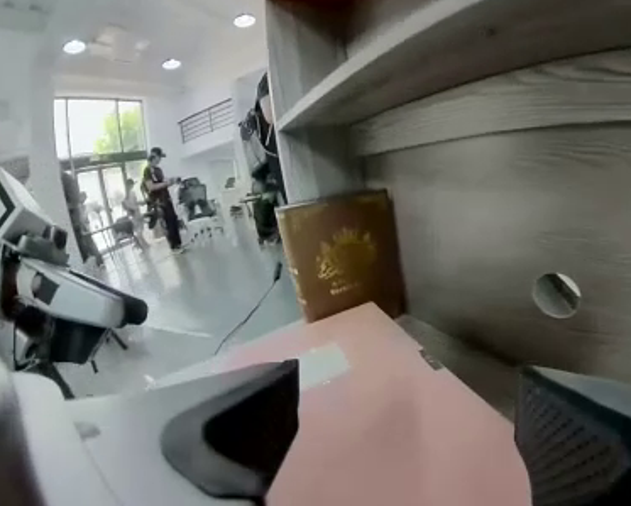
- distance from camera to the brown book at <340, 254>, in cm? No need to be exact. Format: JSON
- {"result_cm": 37}
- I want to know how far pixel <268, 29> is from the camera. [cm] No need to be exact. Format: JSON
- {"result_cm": 32}
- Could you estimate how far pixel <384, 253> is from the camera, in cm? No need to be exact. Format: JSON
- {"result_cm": 39}
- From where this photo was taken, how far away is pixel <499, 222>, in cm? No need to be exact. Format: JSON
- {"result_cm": 21}
